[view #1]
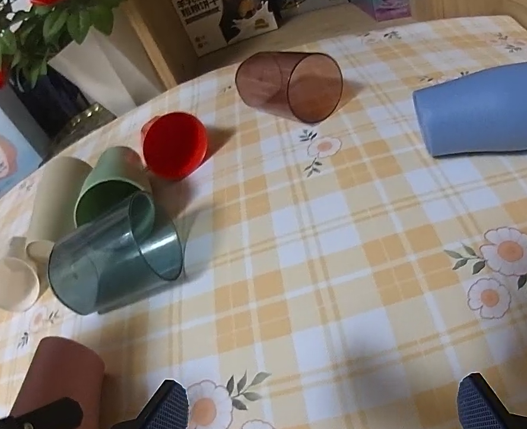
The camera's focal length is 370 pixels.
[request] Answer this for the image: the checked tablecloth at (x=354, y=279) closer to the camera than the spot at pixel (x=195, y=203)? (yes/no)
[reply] Yes
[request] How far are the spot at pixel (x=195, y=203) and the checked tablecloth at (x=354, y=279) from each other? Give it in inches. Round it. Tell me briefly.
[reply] approx 7 in
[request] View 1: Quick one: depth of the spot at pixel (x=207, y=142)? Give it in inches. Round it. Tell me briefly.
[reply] It's 14 in away.
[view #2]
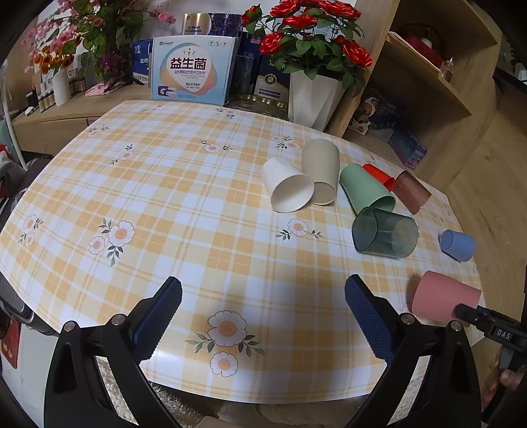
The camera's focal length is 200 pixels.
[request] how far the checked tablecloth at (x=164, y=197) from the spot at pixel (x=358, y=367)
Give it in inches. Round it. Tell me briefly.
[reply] Close to 13 in.
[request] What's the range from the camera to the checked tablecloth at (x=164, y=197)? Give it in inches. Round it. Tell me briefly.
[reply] The camera is 10 in from the checked tablecloth at (x=164, y=197).
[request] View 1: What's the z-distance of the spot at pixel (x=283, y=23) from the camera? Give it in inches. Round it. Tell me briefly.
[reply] Maybe 27 in.
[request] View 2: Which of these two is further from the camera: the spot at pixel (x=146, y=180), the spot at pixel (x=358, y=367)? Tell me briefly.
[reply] The spot at pixel (x=146, y=180) is the more distant one.
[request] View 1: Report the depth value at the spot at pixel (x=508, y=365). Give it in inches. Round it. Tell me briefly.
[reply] The depth is 6 in.
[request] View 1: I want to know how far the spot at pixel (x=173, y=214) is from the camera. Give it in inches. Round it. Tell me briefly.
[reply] It's roughly 13 in from the lens.
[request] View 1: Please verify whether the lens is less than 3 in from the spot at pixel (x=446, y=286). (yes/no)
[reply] No
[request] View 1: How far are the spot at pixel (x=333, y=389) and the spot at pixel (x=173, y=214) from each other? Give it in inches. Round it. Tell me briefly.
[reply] Around 8 in.
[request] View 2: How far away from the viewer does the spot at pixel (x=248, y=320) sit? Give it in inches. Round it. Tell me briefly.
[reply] Roughly 7 in from the viewpoint.
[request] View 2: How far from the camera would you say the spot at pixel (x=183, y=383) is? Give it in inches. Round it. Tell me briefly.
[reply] Somewhere near 5 in.
